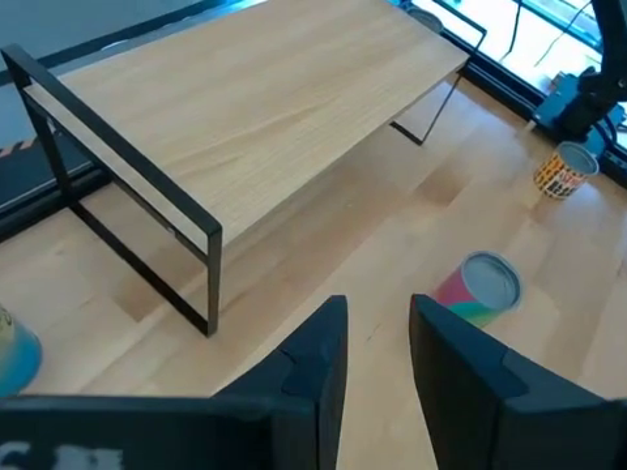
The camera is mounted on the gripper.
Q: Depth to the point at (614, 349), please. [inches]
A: Roughly 19.0 in.
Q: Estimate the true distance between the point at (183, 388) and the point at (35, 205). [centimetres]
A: Roughly 22.8 cm.
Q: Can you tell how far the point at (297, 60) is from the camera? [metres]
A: Roughly 0.408 m.
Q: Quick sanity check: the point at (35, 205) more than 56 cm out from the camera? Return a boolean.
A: False
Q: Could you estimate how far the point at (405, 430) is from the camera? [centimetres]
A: Roughly 38.4 cm.
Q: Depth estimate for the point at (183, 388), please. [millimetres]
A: Roughly 366 mm.
